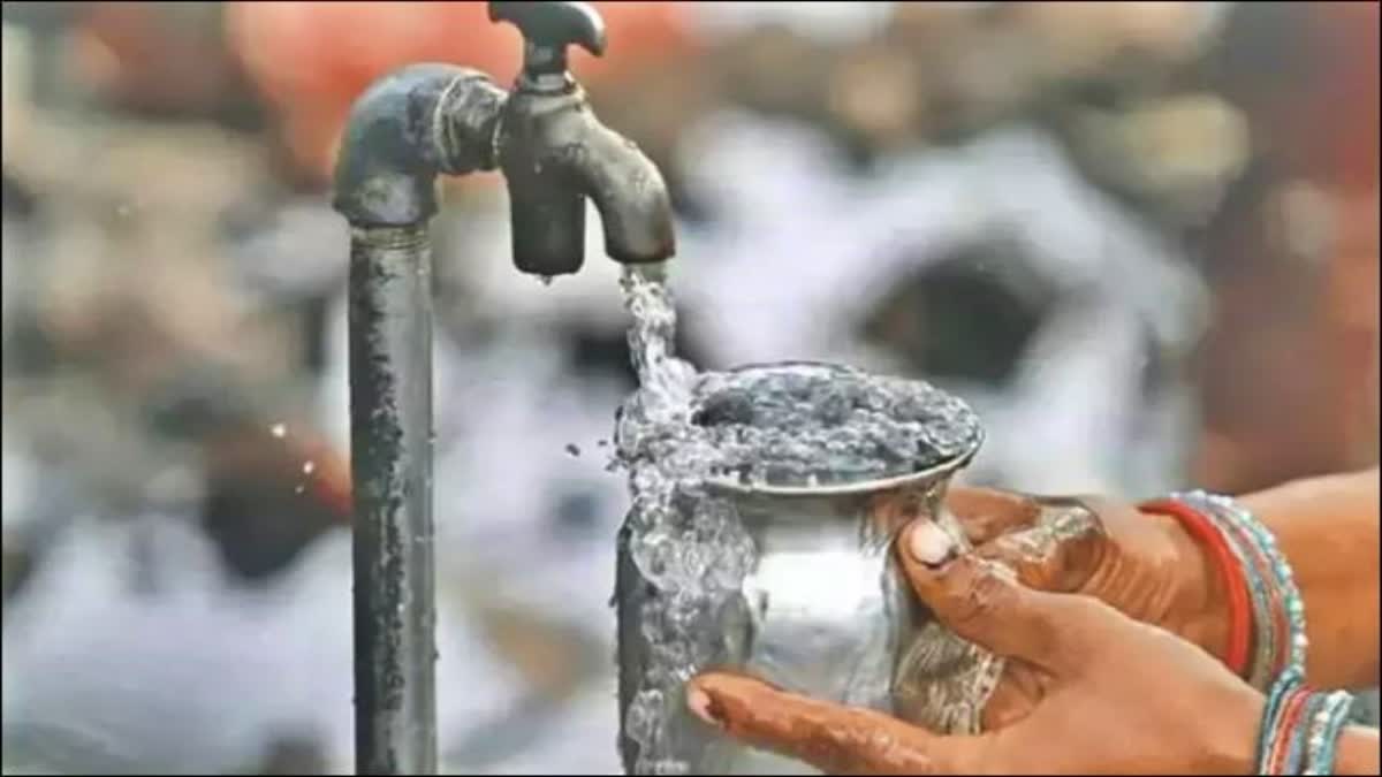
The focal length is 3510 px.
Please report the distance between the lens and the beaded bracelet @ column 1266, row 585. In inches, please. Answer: 39 inches
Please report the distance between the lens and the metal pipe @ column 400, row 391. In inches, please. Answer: 40 inches
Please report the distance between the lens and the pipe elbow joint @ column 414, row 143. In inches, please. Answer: 39 inches
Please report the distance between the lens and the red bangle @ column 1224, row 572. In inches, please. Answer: 39 inches
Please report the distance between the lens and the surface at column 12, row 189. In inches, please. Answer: 46 inches
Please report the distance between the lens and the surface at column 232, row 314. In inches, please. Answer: 46 inches
